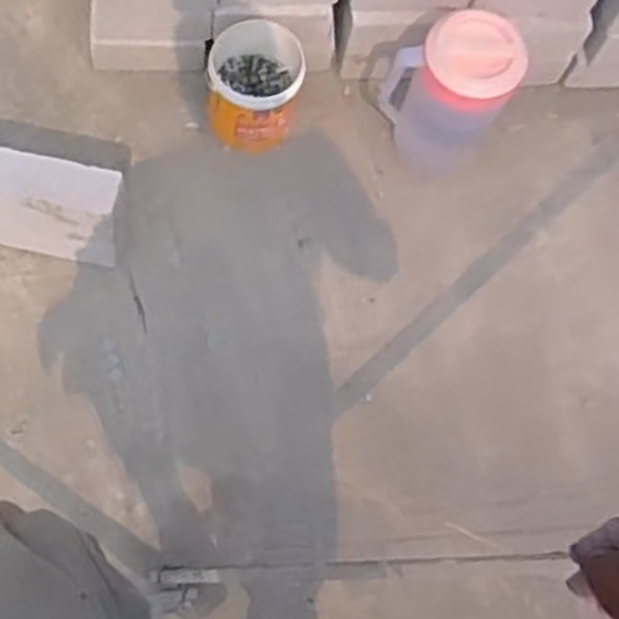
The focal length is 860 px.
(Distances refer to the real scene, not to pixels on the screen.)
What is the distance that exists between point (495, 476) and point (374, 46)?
0.78 meters

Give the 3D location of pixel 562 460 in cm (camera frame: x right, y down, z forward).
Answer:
(41.5, 25.3, 145.4)

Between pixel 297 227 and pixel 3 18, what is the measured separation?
688mm

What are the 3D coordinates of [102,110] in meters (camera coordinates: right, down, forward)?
(-0.378, -0.359, 1.570)

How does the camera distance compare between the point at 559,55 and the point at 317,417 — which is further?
the point at 559,55

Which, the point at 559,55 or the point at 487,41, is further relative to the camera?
the point at 559,55

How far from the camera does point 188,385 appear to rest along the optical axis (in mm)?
1407

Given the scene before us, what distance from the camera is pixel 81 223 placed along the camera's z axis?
51.34 inches

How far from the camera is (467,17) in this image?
135.8 centimetres

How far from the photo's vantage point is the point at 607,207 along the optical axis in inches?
65.82

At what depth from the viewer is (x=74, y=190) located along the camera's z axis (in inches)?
50.21

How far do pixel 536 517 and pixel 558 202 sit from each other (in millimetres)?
585

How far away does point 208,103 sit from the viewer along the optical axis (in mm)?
1578

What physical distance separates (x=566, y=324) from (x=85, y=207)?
855mm

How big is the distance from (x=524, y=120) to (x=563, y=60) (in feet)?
0.39

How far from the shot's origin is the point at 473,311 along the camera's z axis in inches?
61.02

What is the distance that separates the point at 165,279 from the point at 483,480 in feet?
2.07

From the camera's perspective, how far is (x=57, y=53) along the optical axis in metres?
1.58

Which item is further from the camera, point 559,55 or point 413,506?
point 559,55

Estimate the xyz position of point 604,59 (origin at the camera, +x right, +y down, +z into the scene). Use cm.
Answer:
(52.0, -44.1, 166.6)

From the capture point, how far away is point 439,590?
135.9 centimetres
